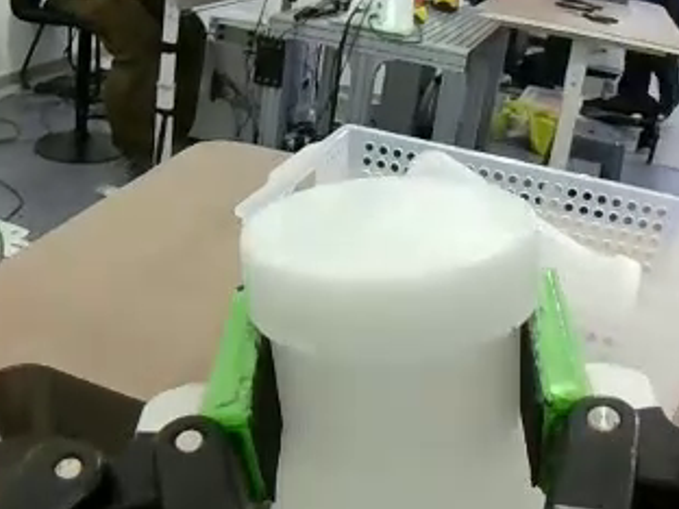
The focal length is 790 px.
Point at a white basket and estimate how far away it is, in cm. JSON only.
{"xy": [653, 227], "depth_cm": 58.5}
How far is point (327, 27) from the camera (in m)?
2.224
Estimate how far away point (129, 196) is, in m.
0.628
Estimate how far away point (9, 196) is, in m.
2.448
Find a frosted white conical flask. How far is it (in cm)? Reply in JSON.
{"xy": [392, 290], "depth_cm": 11.2}
